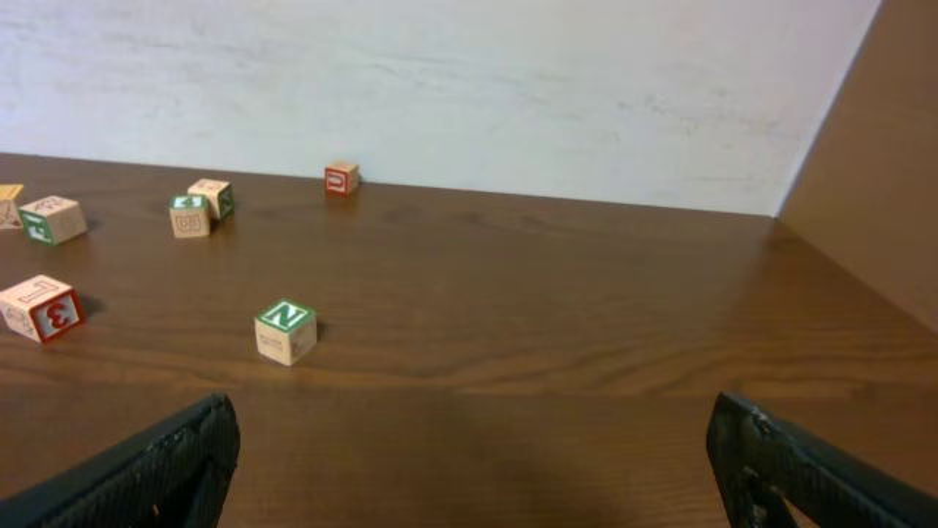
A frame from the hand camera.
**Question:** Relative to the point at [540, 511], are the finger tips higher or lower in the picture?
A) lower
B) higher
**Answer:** B

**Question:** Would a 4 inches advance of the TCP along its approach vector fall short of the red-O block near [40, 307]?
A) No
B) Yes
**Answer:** B

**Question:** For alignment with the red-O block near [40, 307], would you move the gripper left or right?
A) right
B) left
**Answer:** B

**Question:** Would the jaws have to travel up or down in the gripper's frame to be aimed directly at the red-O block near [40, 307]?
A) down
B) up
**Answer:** A

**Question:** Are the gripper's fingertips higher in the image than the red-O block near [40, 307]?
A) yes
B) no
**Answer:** B

